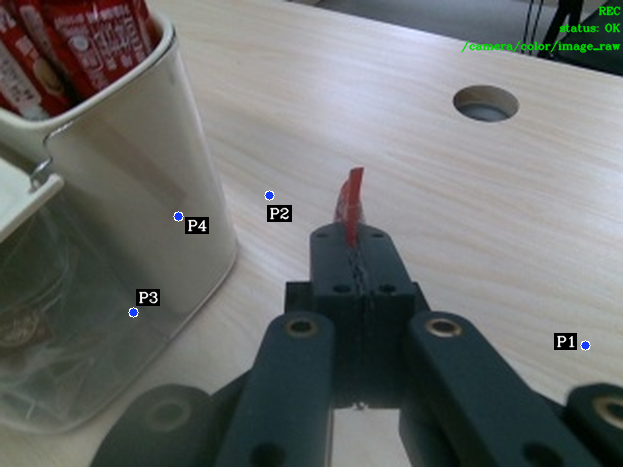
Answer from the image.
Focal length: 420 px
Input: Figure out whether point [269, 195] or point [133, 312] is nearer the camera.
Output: Pretty sure it's point [133, 312].
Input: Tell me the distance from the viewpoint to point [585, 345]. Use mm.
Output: Its depth is about 208mm.
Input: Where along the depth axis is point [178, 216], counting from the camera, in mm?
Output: I'd estimate 186mm.
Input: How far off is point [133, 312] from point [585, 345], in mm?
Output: Best guess: 217mm.
